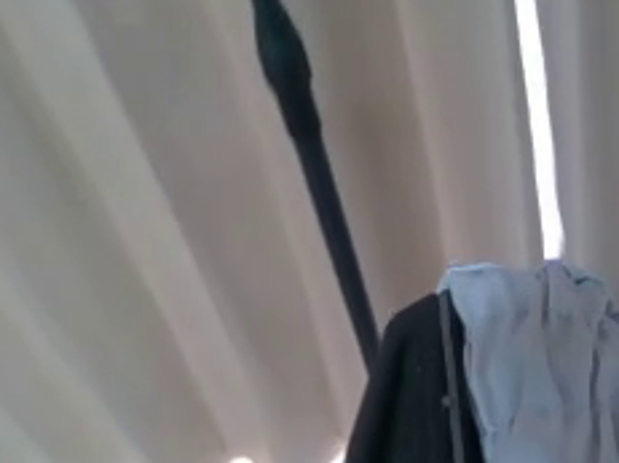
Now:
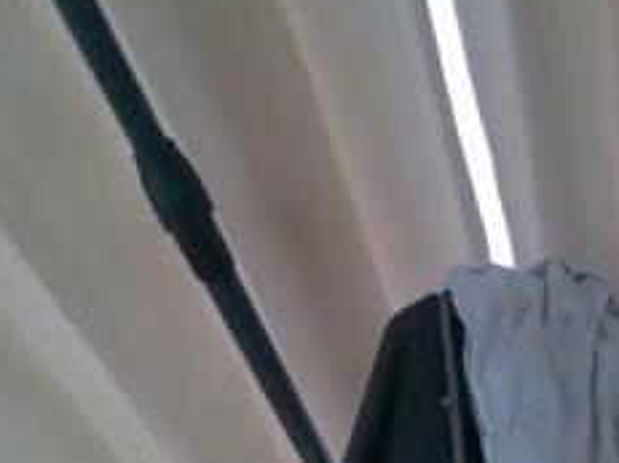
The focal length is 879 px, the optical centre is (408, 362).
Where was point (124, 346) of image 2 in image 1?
[199, 229]
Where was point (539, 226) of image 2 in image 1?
[581, 150]
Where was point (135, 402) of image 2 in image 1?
[201, 285]
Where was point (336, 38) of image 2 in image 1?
out of view
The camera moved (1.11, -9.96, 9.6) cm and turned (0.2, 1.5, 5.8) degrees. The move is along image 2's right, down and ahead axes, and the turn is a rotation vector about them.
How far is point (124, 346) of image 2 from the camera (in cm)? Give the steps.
In image 1: (199, 229)
Lens distortion: small
Corrected for the turn = (199, 229) rotated by (-0.2, -1.5, -5.8) degrees = (162, 254)
Disparity in y = 254 - 346 = -92 px
Pixels from centre = 254 - 362 = -108 px
Depth = (focal length · move down - pixels from centre · move ahead) / disparity = (879 · (-9.96) - (-108) · 9.6) / (-92) = (-8754.84 - (-1036.8)) / (-92) = -7718.04 / (-92) = 83.9 cm
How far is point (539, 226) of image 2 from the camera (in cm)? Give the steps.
In image 1: (581, 150)
Lens distortion: small
Corrected for the turn = (581, 150) rotated by (-0.2, -1.5, -5.8) degrees = (535, 139)
Disparity in y = 139 - 226 = -87 px
Pixels from centre = 139 - 362 = -223 px
Depth = (focal length · move down - pixels from centre · move ahead) / disparity = (879 · (-9.96) - (-223) · 9.6) / (-87) = (-8754.84 - (-2140.8)) / (-87) = -6614.04 / (-87) = 76.0 cm
